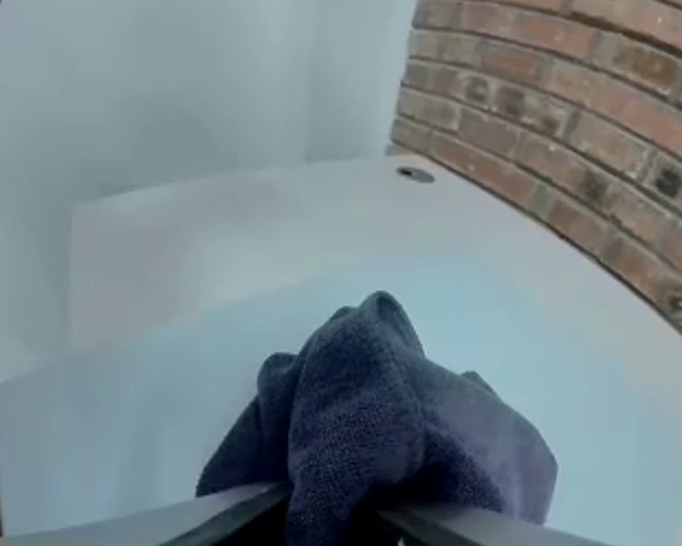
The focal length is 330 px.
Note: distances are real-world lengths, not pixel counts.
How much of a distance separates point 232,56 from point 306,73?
0.136 m

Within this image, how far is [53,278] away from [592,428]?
0.824 meters

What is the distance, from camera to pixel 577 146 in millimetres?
419

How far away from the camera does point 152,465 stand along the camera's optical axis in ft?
0.494

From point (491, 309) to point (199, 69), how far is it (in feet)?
1.777

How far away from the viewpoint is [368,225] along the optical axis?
0.397 metres

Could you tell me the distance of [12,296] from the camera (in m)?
0.483

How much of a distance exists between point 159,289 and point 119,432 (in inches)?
5.23

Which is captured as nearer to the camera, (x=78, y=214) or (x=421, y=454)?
(x=421, y=454)

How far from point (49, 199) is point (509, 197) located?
0.771 meters

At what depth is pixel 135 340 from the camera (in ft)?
0.712

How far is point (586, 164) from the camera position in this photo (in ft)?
1.361

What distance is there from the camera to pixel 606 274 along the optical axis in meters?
0.412

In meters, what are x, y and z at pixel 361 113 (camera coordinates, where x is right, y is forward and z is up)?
(0.044, 0.659, 0.324)

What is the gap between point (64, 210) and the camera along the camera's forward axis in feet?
1.555

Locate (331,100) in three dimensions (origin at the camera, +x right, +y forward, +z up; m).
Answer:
(-0.016, 0.614, 0.331)

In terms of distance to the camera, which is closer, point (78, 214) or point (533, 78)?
point (78, 214)

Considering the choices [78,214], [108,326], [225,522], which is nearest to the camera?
[225,522]

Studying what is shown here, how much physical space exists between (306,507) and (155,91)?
0.593 meters

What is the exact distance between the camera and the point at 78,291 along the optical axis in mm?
244

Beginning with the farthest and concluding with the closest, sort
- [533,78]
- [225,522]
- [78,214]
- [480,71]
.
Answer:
1. [480,71]
2. [533,78]
3. [78,214]
4. [225,522]

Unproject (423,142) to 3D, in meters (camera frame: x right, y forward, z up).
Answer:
(0.164, 0.650, 0.262)

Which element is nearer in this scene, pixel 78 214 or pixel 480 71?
pixel 78 214
